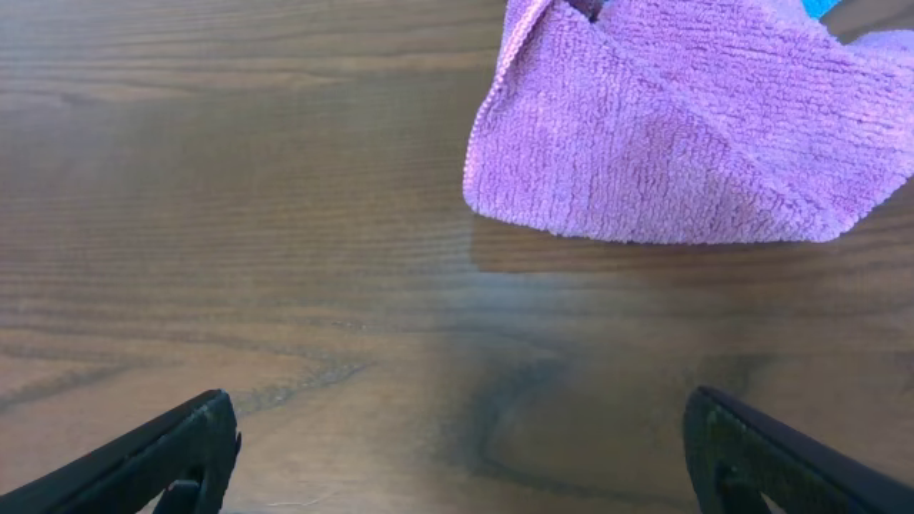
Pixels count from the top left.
**Is the closest approach of the TCP's axis to the cloth seen at x=687, y=123 within 4 cm?**
no

**How much reach is still needed along the approach axis to get level with the cloth seen at x=687, y=123?**
10.5 cm

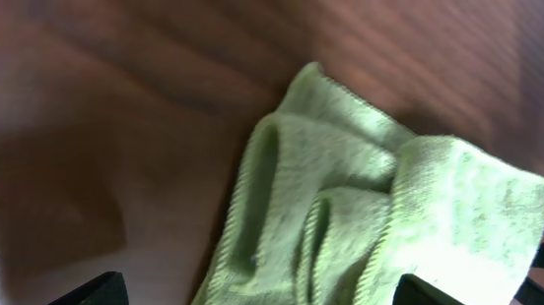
**Is the closest approach of the TCP's axis to the cloth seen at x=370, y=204 within 2 cm?**
no

**How much reach is still needed along the approach axis to get level with the cloth?**
3.8 cm

